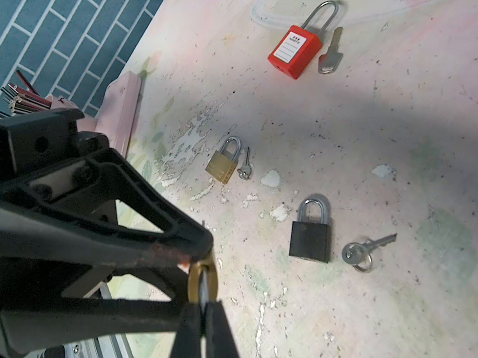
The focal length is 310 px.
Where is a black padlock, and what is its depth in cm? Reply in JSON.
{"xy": [311, 235], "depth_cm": 25.6}
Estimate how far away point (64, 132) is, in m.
0.15
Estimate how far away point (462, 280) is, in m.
0.19
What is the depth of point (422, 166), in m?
0.23
